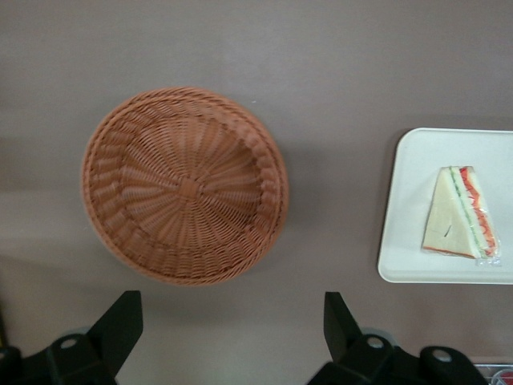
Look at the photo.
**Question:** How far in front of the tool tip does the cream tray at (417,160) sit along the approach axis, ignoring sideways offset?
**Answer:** Approx. 13.2 inches

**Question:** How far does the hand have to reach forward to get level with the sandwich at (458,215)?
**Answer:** Approx. 11.1 inches

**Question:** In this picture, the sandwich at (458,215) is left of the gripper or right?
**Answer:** Right

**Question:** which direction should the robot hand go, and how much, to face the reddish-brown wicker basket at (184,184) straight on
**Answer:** Left: 3.9 inches, then up: 0.7 inches

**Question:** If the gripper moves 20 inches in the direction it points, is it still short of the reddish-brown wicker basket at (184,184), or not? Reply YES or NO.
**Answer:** NO

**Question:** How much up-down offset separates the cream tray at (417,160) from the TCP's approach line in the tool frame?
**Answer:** Up: 2.1 inches

